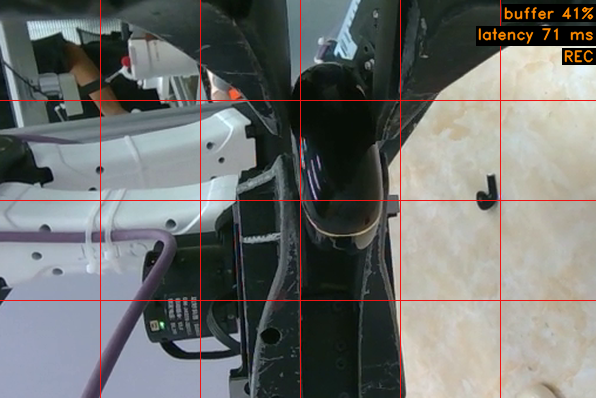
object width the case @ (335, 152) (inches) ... 0.9
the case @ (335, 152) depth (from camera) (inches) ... 5.2
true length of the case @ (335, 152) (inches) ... 2.1
